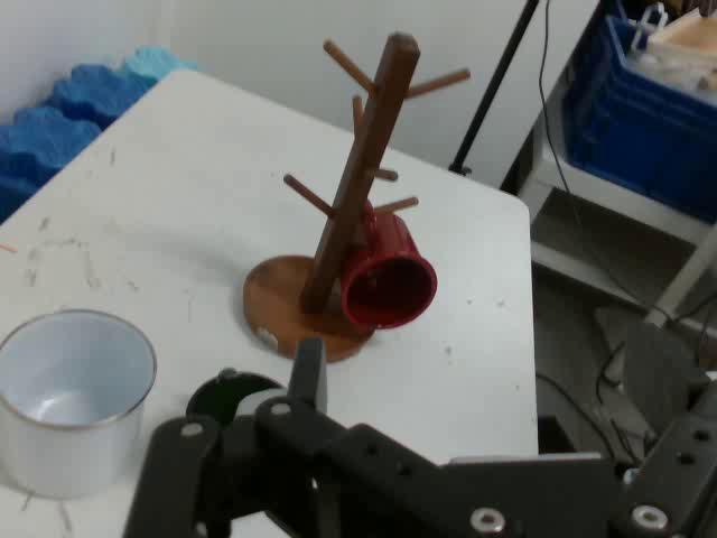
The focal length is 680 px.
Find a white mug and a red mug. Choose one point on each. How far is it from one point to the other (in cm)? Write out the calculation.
White mug: at (71, 397), depth: about 54.7 cm
Red mug: at (387, 281), depth: about 70.7 cm
Offset in the image plane: about 27.4 cm
Depth offset = 70.7 - 54.7 = 16.0 cm
Straight-line distance = sqrt(offset in the image plane^2 + depth offset^2) = sqrt(27.4^2 + 16.0^2) = 31.7 cm
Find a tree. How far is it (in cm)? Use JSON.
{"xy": [363, 179], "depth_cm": 59.6}
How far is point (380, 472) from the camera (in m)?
0.110
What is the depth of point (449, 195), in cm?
107.1
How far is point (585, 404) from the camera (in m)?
1.862
